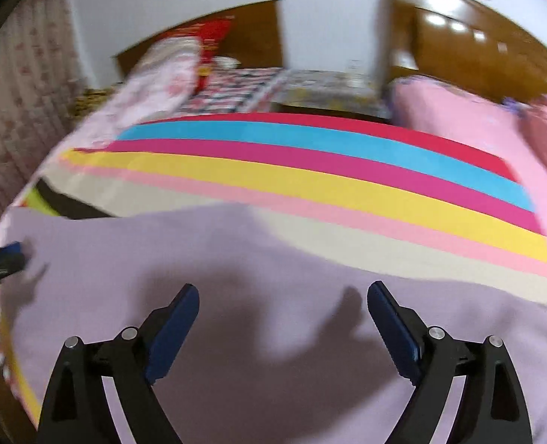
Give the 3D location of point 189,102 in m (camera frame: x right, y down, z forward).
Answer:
(-0.400, -0.563, 0.938)

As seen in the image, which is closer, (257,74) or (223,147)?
(223,147)

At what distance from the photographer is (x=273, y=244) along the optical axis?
199 mm

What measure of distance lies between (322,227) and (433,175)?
0.583 feet

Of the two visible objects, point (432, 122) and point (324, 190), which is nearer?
point (324, 190)

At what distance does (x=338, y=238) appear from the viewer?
0.661 feet

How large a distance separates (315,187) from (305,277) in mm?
110

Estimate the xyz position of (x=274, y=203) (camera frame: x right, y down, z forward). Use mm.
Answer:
(1, -19, 235)

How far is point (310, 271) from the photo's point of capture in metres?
0.179

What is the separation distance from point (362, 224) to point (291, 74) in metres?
1.300

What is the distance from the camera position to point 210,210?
23.4cm

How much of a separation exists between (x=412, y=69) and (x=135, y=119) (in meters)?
1.380

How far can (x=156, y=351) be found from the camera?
0.067 meters

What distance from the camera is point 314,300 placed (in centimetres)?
16.3

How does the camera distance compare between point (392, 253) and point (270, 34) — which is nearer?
point (392, 253)

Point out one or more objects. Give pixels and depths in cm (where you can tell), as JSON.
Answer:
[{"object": "floral pillow", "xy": [160, 78], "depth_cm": 89.4}, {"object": "striped bedsheet", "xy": [321, 172], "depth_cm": 26.4}, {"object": "wooden headboard", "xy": [253, 30], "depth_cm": 103.7}, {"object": "pink quilt", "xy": [489, 119]}]

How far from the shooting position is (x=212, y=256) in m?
0.199

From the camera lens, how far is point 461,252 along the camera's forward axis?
0.563ft
